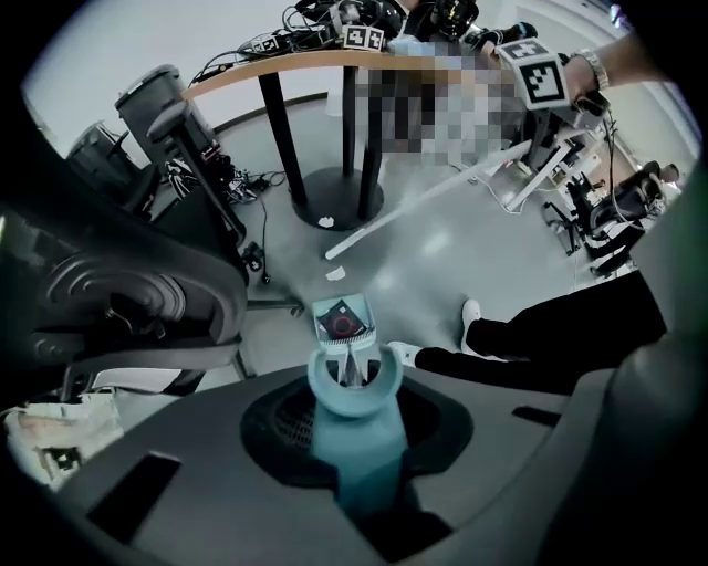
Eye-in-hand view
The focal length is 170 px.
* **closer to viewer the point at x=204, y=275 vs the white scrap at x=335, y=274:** The point at x=204, y=275
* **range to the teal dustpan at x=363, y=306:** 76.2cm
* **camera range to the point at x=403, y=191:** 102.8cm
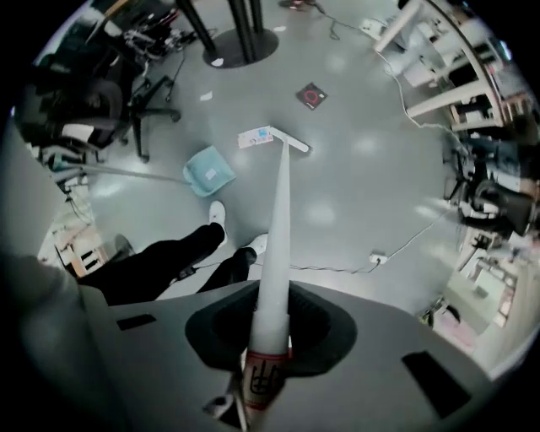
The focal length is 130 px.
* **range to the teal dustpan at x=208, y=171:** 72.2cm
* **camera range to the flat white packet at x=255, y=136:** 67.8cm
